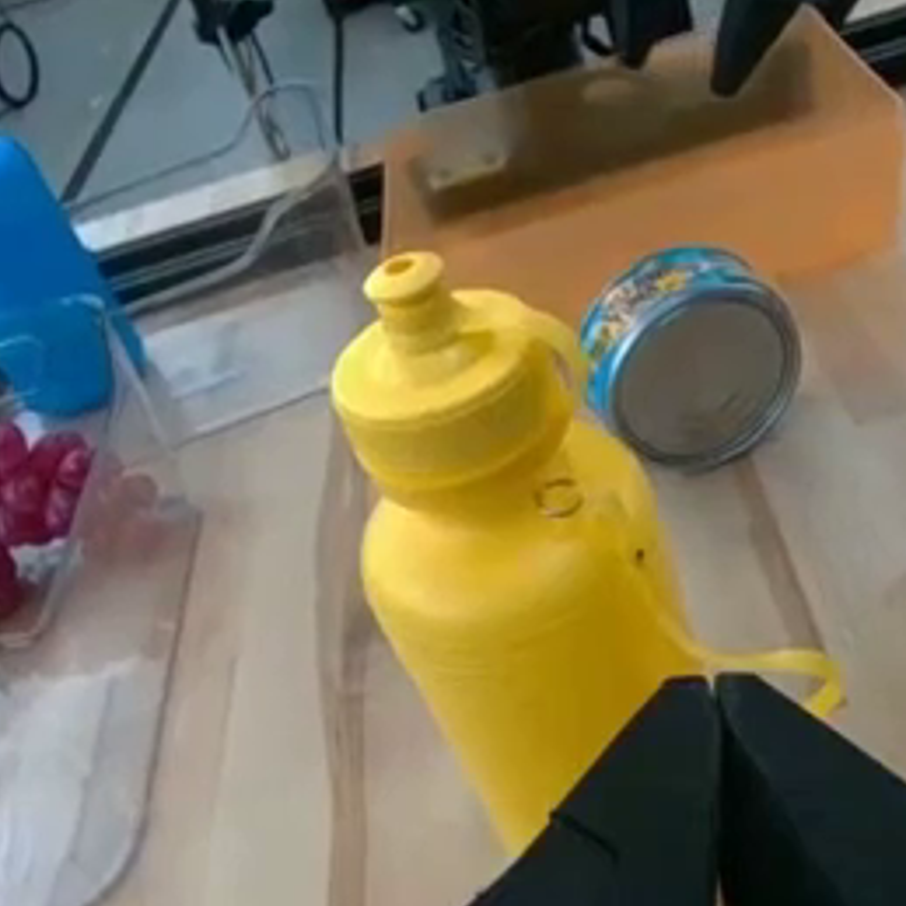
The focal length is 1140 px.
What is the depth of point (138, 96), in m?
3.910
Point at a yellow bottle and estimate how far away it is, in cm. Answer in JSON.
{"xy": [498, 543], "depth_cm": 24.4}
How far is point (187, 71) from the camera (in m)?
3.975
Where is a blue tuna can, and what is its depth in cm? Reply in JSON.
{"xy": [687, 365], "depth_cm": 43.6}
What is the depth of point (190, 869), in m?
0.379
